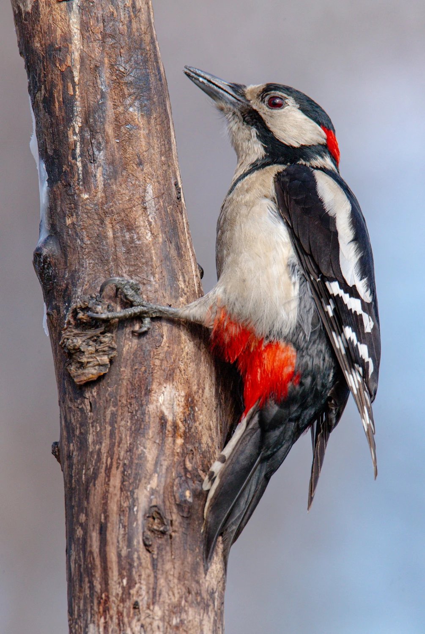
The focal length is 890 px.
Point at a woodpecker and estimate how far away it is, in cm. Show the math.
Pixel: (281, 295)
Endpoints: (224, 553), (285, 86)
Apparent size = √((285 − 224)² + (553 − 86)²) = 471 px
True size ≈ 20.5 cm
Distance = focal length × true size ÷ apparent size = 890 × 20.5 ÷ 471 = 38.7 cm
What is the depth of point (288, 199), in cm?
39.1
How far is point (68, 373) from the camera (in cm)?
33.2
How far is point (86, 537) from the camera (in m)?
0.307
